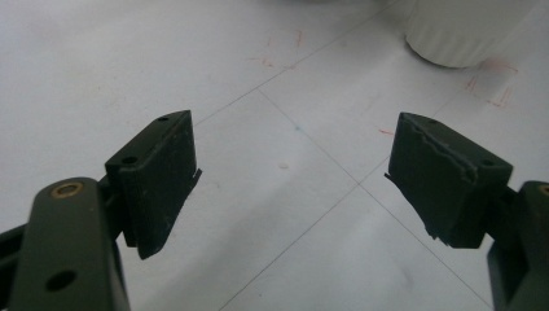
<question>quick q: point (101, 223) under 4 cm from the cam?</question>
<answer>Nope</answer>
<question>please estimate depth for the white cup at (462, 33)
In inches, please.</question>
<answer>About 6.9 in</answer>
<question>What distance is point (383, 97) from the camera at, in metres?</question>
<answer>About 0.189 m</answer>
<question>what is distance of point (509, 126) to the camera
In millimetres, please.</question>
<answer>About 179 mm</answer>
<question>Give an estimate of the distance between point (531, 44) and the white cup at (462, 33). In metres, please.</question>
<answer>About 0.091 m</answer>
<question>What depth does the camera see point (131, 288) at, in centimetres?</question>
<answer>About 12.9 cm</answer>
